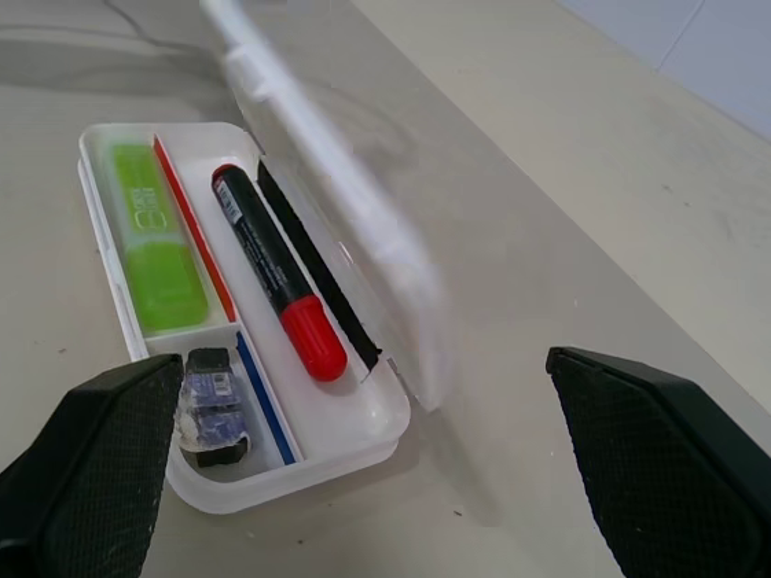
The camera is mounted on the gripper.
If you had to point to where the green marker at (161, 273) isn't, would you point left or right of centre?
right
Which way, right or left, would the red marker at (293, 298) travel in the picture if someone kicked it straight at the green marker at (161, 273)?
left
